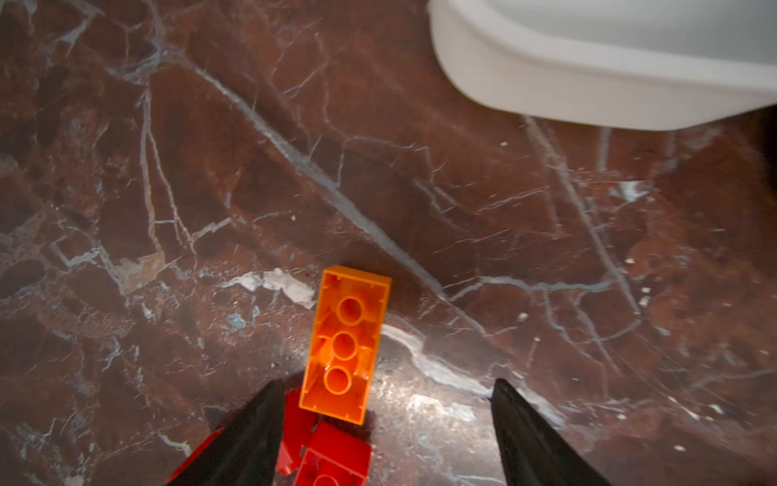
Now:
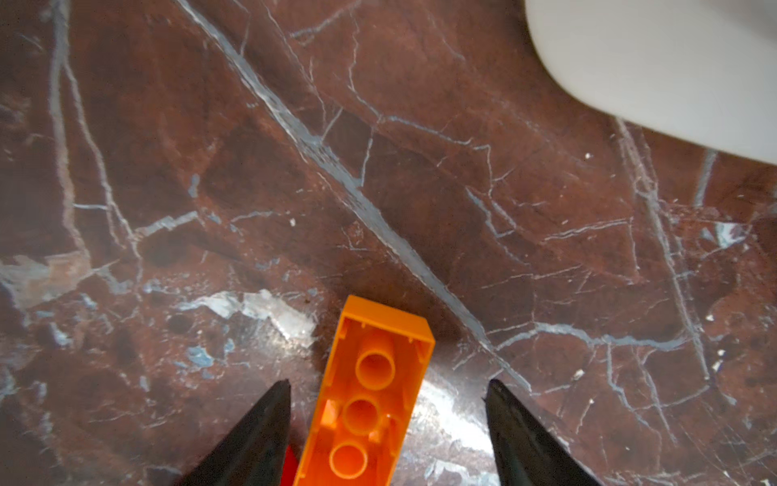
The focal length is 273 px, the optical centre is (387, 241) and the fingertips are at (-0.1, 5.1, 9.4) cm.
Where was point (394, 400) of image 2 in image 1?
[366, 333]
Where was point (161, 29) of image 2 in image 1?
[204, 101]
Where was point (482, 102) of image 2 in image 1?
[418, 117]
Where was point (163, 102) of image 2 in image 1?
[206, 147]
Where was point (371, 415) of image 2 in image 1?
[351, 346]
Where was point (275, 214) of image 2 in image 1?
[281, 214]
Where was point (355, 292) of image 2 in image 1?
[340, 263]
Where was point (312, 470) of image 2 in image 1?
[312, 388]
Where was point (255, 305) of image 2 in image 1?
[272, 280]
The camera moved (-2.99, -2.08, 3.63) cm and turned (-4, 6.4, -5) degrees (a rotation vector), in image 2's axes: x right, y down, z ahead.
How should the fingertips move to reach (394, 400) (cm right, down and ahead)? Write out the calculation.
Same point in image 1: (366, 333)
Lens distortion: small
With the camera's turn undone = (366, 333) rotated by (4, -6.4, 5) degrees = (329, 310)
Disparity in y = 310 − 400 = -90 px
Pixels from centre = 310 − 241 = 69 px
Depth = (focal length × move down − pixels from centre × move ahead) ÷ disparity = (273 × (-2.08) − 69 × 3.63) ÷ (-90) = (-567.84 − 250.47) ÷ (-90) = -818.31 ÷ (-90) = 9.1 cm
Right of the camera ≈ 0.2 cm
Down from the camera ≈ 5.0 cm
From the fingertips = (right, down, depth) − fingertips = (0.2, 5.0, 9.1) − (-0.1, 5.1, 9.4) = (0.3, -0.1, -0.3) cm
Is that point where the fingertips would close? yes
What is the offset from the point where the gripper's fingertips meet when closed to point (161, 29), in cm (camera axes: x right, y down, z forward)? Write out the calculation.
Same point in image 1: (204, 101)
Lens distortion: small
With the camera's turn undone = (204, 101) rotated by (4, -6.4, 5) degrees = (162, 43)
Disparity in y = 43 − 29 = 14 px
Pixels from centre = 43 − 241 = -198 px
Depth = (focal length × move down − pixels from centre × move ahead) ÷ disparity = (273 × (-2.08) − (-198) × 3.63) ÷ 14 = (-567.84 − (-718.74)) ÷ 14 = 150.9 ÷ 14 = 10.8 cm
Right of the camera ≈ -9.0 cm
Down from the camera ≈ -7.9 cm
From the fingertips = (right, down, depth) − fingertips = (-9.0, -7.9, 10.8) − (-0.1, 5.1, 9.4) = (-8.9, -13.0, 1.4) cm
Is that point where the fingertips would close? no
